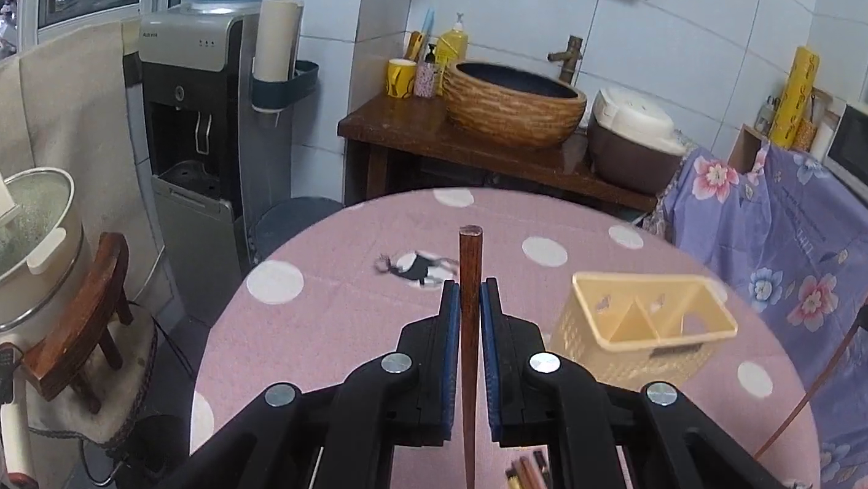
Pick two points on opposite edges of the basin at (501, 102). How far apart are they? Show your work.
Real span ≈ 34.3 cm
Edge pixels: (443, 87), (577, 125)
Span in the image = √((577 - 443)² + (125 - 87)²) = 139 px
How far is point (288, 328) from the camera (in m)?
0.34
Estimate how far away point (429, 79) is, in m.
1.10
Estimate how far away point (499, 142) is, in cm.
88.9
